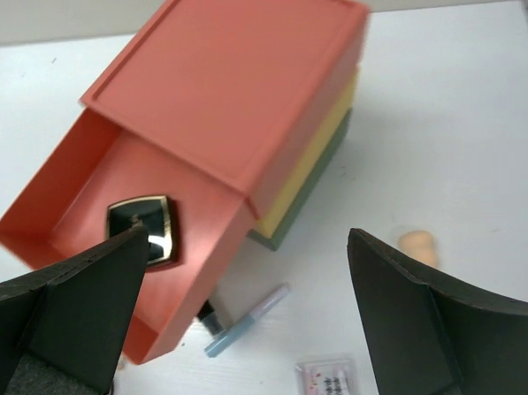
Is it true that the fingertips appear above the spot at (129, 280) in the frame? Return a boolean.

True

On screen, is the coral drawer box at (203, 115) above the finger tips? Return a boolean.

True

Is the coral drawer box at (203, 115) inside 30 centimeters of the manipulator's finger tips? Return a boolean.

True

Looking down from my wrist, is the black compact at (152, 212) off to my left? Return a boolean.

True

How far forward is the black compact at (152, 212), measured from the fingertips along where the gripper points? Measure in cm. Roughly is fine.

11 centimeters

